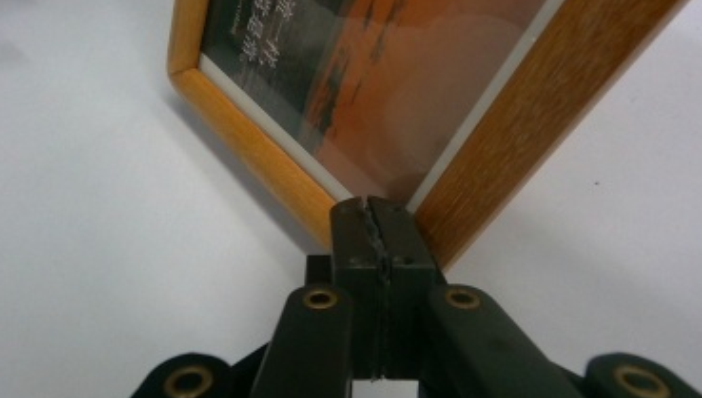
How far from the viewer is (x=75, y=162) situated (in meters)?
0.142

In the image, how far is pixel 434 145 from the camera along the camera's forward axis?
87 millimetres

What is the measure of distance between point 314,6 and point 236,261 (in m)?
0.077

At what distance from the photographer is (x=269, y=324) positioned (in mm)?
118

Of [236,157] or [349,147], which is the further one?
[236,157]

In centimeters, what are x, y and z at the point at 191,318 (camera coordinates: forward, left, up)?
(11.7, 4.7, -3.5)

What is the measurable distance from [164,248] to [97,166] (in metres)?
0.043

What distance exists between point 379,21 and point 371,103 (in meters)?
0.017

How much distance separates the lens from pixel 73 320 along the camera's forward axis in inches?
4.49

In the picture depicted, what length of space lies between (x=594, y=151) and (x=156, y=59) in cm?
18.1

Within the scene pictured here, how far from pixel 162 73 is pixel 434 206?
0.445 ft

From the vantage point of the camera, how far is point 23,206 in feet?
0.430

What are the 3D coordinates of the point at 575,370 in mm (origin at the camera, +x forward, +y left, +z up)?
(119, -64, -49)

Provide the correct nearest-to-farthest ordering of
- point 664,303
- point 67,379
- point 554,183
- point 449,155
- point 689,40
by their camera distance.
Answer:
1. point 449,155
2. point 67,379
3. point 664,303
4. point 554,183
5. point 689,40

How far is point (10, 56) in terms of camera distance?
0.541 ft

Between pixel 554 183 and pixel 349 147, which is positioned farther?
pixel 554 183

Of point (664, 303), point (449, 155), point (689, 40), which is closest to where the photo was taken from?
point (449, 155)

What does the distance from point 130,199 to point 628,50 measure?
13.9 centimetres

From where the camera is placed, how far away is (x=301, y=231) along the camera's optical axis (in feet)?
0.445

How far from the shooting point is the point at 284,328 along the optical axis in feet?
0.200

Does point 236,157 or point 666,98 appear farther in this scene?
point 666,98

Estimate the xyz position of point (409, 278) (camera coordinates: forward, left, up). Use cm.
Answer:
(7.2, -1.0, -1.4)

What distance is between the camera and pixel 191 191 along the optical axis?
140 millimetres
